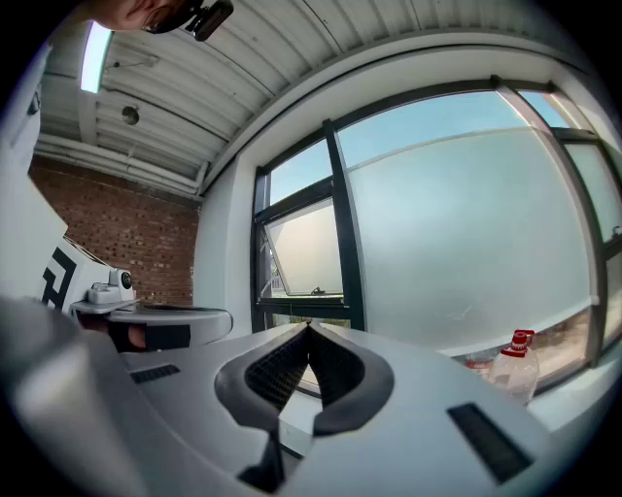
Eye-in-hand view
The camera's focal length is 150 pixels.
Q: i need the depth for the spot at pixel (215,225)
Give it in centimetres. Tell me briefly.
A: About 138 centimeters.
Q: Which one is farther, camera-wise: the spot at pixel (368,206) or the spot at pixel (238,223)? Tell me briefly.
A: Looks like the spot at pixel (238,223).
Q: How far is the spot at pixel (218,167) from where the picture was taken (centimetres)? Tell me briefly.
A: Somewhere near 156 centimeters.
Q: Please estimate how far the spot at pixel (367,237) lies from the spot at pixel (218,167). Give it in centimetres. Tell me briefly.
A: Just about 195 centimeters.
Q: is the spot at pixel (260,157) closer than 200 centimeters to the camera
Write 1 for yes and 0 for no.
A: 1
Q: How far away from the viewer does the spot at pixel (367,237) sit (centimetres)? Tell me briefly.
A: About 84 centimeters from the camera.
